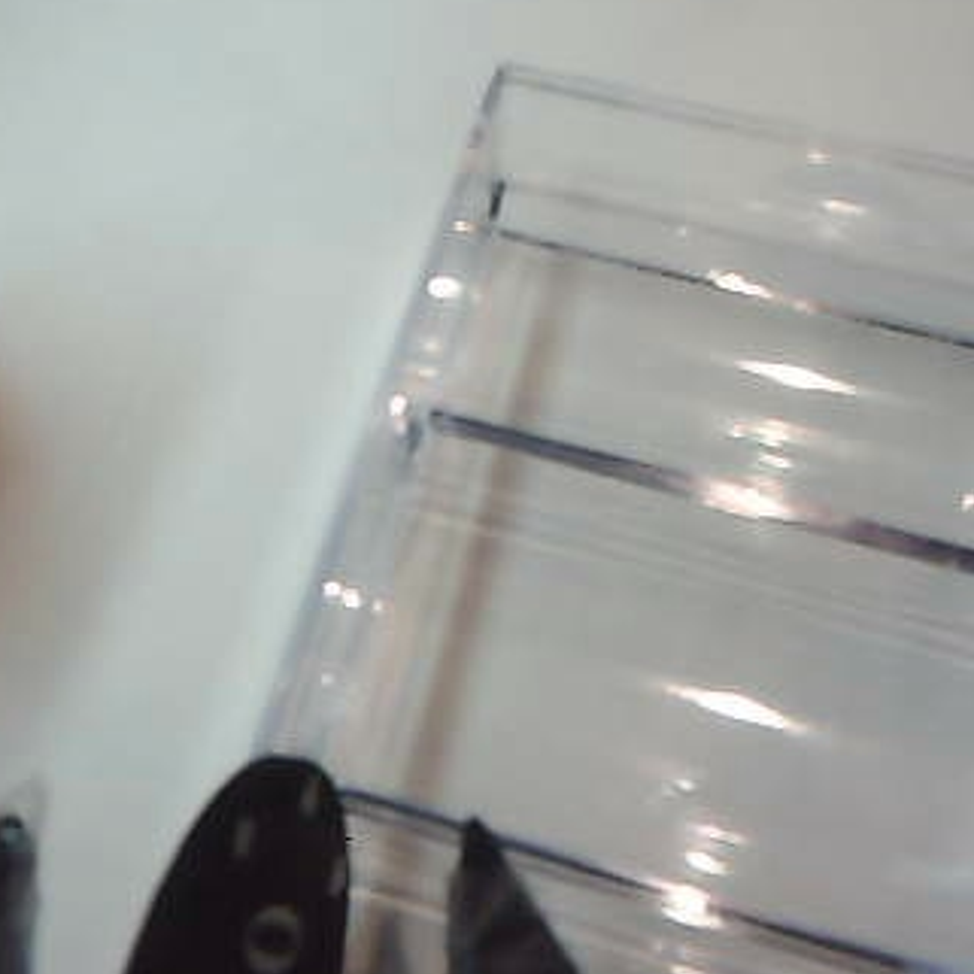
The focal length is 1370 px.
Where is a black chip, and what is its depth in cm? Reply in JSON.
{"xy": [247, 939], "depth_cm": 9.7}
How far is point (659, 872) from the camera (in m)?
0.132
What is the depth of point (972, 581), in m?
0.150
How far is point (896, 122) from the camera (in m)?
0.191
